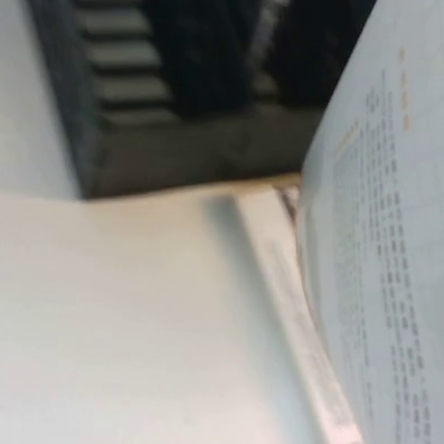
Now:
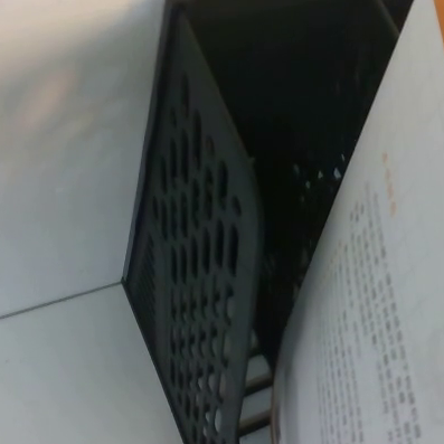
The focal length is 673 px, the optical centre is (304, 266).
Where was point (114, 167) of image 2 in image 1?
out of view
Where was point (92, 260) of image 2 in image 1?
out of view
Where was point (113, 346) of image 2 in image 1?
out of view
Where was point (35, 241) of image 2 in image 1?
out of view
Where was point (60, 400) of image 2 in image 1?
out of view
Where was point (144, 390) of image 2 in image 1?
out of view
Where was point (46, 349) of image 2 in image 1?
out of view
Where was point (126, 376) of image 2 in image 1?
out of view
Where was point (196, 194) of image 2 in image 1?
out of view
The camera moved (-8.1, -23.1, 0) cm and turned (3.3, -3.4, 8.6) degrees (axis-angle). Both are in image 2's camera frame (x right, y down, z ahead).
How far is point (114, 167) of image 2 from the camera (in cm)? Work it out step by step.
In image 1: out of view, so can't triangulate
Depth ≈ 32.4 cm
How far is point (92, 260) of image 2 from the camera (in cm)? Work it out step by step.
In image 1: out of view, so can't triangulate
Depth ≈ 41.2 cm
